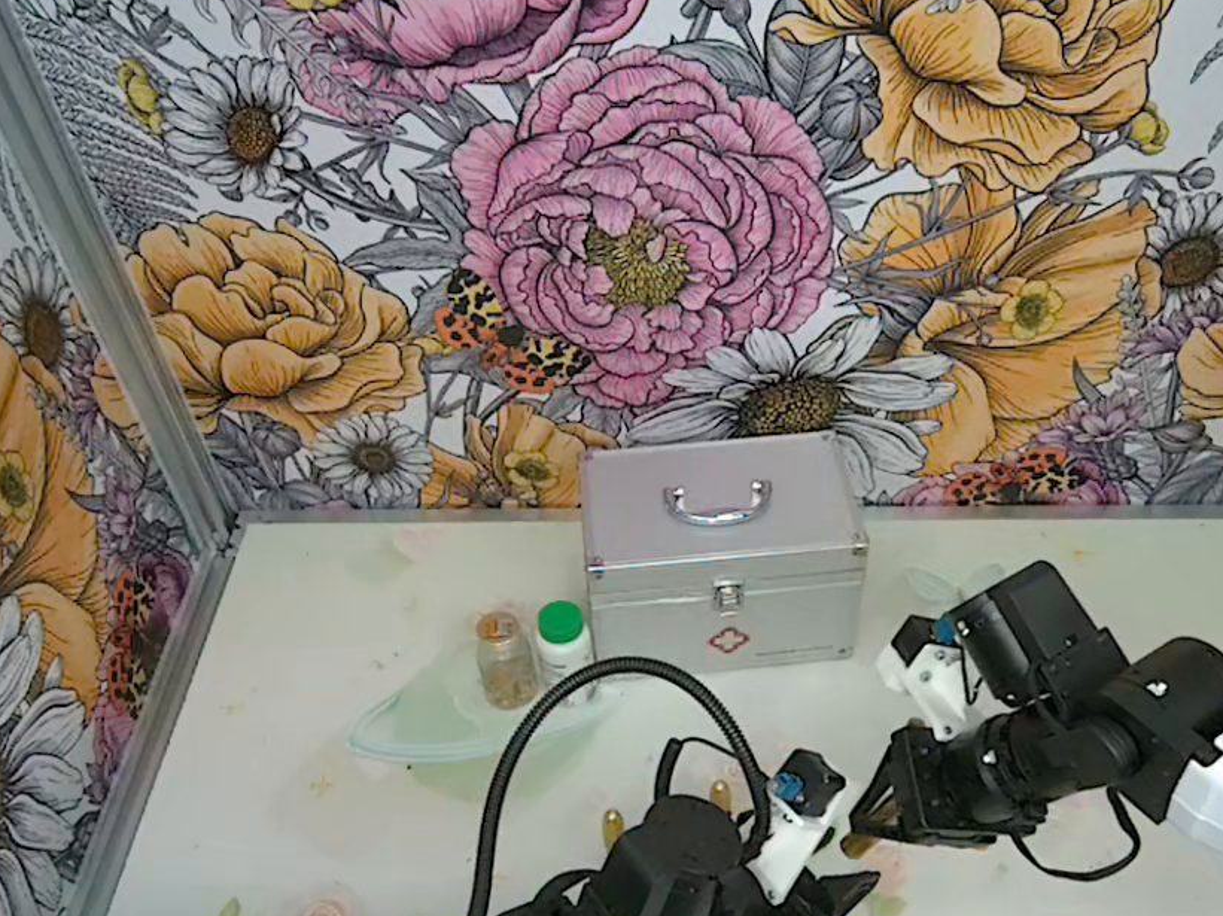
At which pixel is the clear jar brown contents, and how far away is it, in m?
(504, 662), 1.038 m
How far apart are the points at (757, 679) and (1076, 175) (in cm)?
53.1
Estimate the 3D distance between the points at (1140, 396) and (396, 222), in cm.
74.9
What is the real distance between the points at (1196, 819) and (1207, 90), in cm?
67.6
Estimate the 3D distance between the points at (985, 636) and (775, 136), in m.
0.535
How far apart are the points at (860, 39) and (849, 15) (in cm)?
2.1
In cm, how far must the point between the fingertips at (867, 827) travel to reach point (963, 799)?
11.2
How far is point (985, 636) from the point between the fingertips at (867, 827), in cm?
19.8
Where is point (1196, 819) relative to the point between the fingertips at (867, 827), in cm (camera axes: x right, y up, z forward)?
12.3, 4.7, -23.7
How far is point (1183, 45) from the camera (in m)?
0.906
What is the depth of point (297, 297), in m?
1.068
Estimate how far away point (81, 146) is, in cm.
95.3
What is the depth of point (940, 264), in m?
1.043
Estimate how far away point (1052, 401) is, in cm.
116.7
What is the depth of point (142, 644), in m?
1.133
